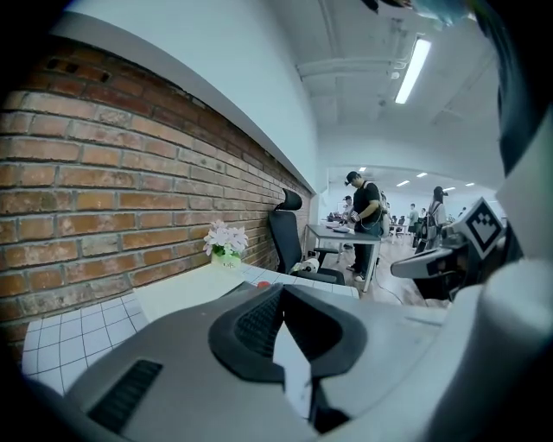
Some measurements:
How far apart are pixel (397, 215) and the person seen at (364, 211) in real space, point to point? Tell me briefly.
roughly 3.84 m
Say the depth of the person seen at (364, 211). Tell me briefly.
1.81 m, roughly.
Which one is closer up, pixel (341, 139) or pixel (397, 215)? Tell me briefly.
Closer: pixel (341, 139)
